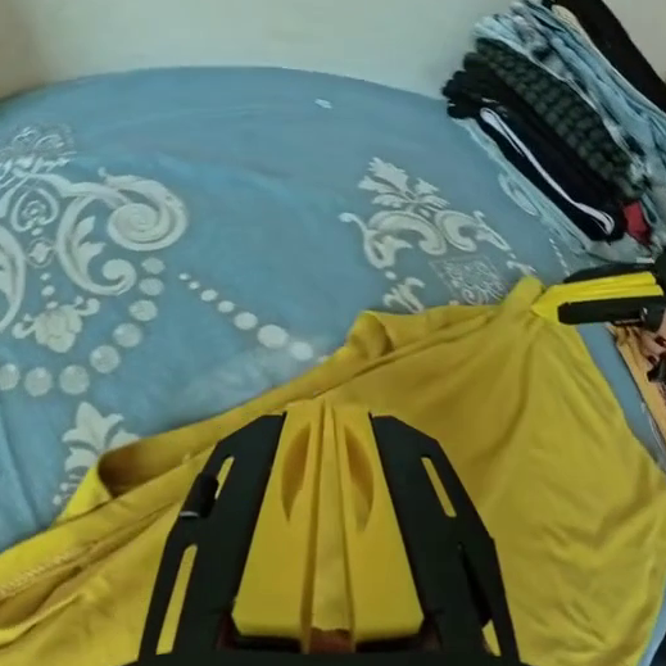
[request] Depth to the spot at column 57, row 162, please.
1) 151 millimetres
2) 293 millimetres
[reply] 2
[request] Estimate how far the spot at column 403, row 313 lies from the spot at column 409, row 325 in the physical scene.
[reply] 25 millimetres
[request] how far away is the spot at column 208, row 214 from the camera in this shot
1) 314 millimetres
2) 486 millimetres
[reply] 1
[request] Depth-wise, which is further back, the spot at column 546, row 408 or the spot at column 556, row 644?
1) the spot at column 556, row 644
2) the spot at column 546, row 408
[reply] 2
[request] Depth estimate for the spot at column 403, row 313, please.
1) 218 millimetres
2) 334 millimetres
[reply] 2
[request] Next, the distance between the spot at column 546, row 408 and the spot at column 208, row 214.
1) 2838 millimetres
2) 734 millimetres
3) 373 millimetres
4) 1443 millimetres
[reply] 3
